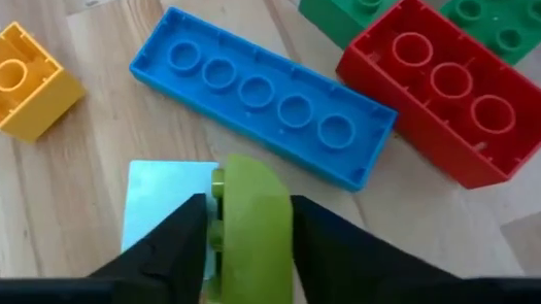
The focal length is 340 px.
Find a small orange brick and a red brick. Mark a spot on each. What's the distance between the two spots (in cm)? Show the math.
Small orange brick: pixel (20, 77), depth ≈ 13.0 cm
Red brick: pixel (447, 87), depth ≈ 11.2 cm
Offset across the image ≈ 15.6 cm
Depth offset = 13.0 − 11.2 = 1.8 cm
Straight-line distance = √(offset across the image² + depth offset²) = √(15.6² + 1.8²) = 15.7 cm
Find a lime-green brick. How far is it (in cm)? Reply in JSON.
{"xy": [249, 242], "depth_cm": 8.7}
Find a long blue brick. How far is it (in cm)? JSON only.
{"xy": [262, 98], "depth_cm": 12.5}
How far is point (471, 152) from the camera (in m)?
0.10
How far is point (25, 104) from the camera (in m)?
0.12
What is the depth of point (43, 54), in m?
0.12
